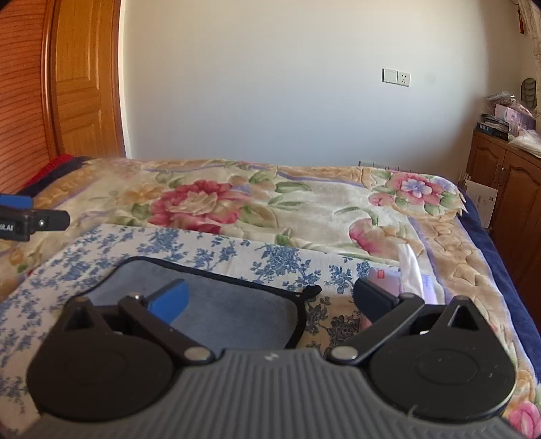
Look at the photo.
[request] Estimate depth: the point at (351,219). Report lengths in feet. Reply in plain English.
[reply] That's 1.8 feet.
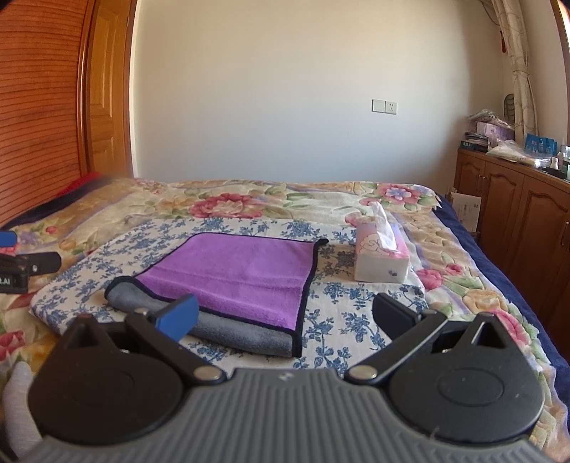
[request] Estimate depth: the point at (464,110). Report lengths in feet. Reply in plain English.
[reply] That's 4.5 feet.
